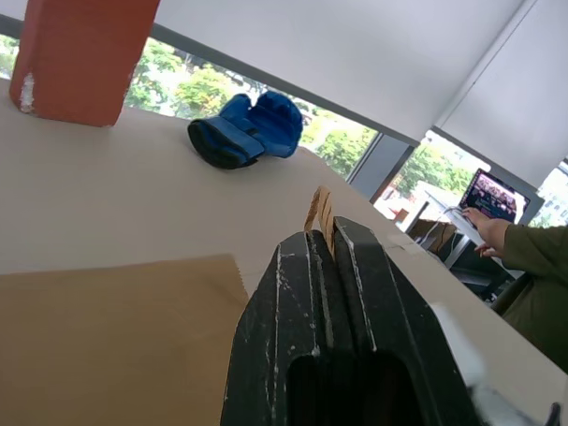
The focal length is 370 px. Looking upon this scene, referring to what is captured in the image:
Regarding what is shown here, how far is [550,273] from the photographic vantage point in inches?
34.32

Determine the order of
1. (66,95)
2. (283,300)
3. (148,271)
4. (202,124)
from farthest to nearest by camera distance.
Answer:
(202,124) → (66,95) → (148,271) → (283,300)

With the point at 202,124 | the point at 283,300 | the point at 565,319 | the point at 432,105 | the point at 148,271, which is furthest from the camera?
the point at 432,105

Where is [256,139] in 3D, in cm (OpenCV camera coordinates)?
(-4.9, -13.8, 68.7)

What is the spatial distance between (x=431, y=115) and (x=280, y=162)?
2.545ft

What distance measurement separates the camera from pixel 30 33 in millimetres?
406

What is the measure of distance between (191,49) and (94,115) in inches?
9.83

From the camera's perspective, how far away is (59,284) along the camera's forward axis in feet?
0.932

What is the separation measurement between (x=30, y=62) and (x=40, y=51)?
1.9 centimetres

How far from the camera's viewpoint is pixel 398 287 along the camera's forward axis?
6.6cm

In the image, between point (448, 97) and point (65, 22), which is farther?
point (448, 97)

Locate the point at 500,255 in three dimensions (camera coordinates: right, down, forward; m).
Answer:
(0.595, 0.116, 0.992)

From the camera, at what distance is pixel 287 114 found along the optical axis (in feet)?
2.449

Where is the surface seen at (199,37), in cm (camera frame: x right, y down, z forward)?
(-15.7, -32.9, 68.8)

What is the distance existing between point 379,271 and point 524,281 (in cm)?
107.7

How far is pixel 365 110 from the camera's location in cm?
109.2

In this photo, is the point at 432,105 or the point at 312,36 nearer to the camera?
the point at 312,36

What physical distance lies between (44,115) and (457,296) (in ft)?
2.436

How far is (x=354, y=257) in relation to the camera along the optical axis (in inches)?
2.77

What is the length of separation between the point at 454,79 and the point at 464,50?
0.098 meters

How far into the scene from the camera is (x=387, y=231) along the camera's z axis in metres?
0.796

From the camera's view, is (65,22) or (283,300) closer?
(283,300)

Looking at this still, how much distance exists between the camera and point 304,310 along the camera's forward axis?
62mm
